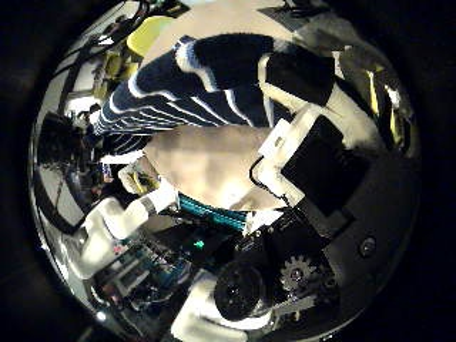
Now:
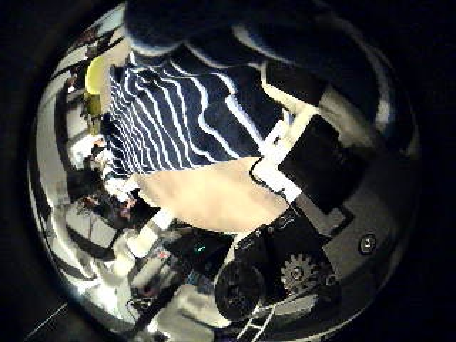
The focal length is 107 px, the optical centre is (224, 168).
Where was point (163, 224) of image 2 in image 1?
[159, 205]
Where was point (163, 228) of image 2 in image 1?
[157, 210]
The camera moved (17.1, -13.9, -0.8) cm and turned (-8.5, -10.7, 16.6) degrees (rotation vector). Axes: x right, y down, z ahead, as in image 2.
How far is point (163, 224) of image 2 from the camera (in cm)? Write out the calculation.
In image 1: (159, 205)
Lens distortion: too large to triangulate
Depth by eye: about 47.2 cm
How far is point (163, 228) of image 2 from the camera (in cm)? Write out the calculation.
In image 1: (157, 210)
Lens distortion: too large to triangulate
Depth by eye: about 46.7 cm
